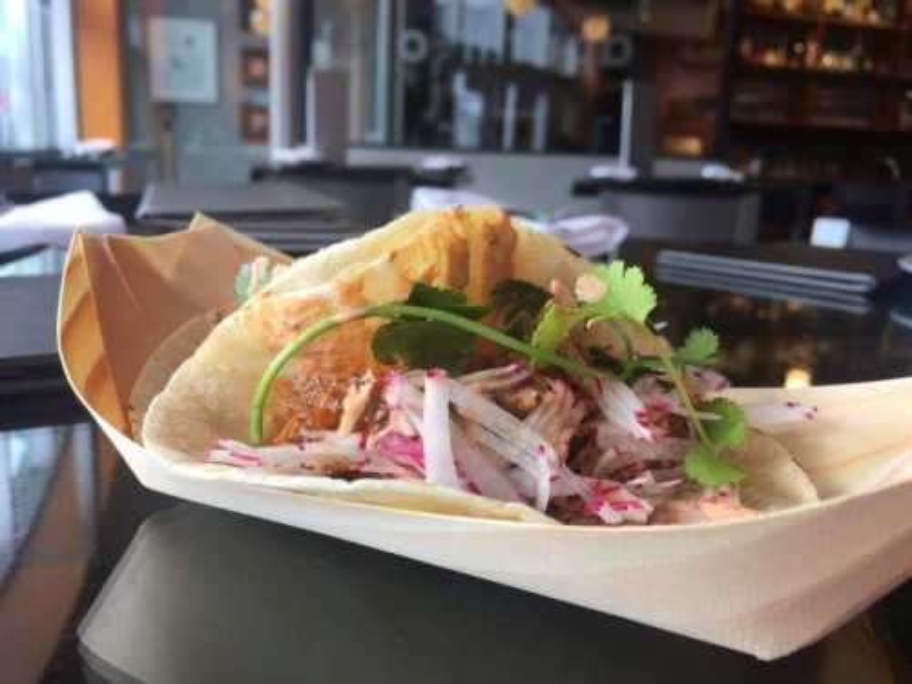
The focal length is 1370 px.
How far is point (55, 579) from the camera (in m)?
0.25
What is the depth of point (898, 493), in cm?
21.0
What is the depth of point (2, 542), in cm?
26.6
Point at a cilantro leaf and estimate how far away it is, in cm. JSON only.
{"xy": [429, 332], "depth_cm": 27.3}
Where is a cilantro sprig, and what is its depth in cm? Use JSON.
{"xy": [458, 327], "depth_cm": 27.4}
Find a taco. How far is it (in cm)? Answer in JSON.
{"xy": [471, 383], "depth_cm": 27.7}
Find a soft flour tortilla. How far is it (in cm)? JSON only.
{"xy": [345, 351], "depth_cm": 29.1}
